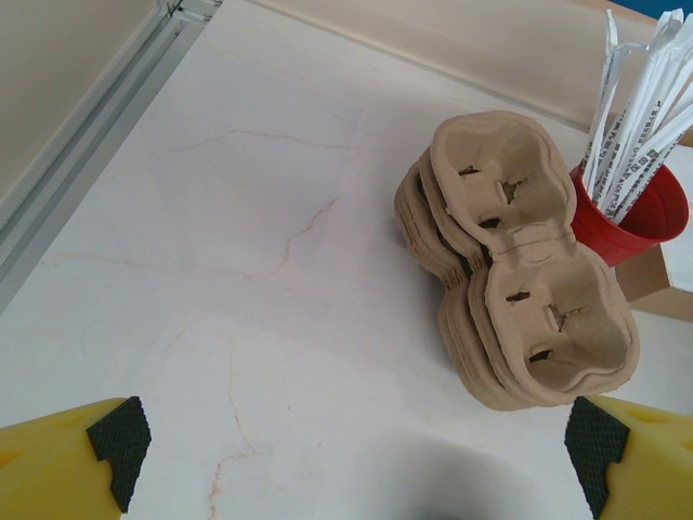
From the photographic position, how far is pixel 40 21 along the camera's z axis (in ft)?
1.210

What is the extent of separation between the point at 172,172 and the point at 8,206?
0.145 metres

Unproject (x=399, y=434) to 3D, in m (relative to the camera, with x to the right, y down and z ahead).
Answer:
(0.041, 0.139, 0.336)

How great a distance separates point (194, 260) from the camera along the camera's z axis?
36.2 cm

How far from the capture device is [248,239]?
37.9 cm

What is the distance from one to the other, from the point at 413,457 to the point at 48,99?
467 mm

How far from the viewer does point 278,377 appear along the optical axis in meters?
0.337

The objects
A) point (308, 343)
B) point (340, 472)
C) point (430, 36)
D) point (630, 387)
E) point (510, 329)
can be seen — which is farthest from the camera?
point (430, 36)

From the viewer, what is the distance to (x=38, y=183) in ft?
1.265

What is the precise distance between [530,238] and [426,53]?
1.082 ft

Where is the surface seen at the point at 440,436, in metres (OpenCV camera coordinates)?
(0.075, 0.142, 0.342)

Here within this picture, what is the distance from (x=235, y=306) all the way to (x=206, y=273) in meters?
0.038

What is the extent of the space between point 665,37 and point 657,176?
0.138 meters

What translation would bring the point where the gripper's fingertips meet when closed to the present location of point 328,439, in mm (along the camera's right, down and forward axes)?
(-16, 103, 231)

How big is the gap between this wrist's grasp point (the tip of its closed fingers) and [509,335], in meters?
0.208

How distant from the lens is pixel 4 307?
0.324 metres

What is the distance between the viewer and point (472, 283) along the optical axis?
30.3cm

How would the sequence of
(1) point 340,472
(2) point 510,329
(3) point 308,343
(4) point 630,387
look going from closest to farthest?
(2) point 510,329
(1) point 340,472
(3) point 308,343
(4) point 630,387

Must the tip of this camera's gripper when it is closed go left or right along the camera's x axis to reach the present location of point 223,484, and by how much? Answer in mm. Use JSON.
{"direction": "left", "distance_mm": 89}

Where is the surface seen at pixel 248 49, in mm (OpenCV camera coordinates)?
(-110, -235, 473)

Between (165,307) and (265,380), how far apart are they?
0.101 metres

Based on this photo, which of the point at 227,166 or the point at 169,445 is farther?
the point at 227,166

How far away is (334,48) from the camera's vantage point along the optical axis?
0.500 metres

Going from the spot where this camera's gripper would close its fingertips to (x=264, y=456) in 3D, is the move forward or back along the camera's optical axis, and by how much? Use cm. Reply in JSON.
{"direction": "forward", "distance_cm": 21.8}

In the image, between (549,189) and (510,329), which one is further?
(549,189)

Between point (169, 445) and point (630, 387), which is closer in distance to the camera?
point (169, 445)

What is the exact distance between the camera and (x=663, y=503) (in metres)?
0.066
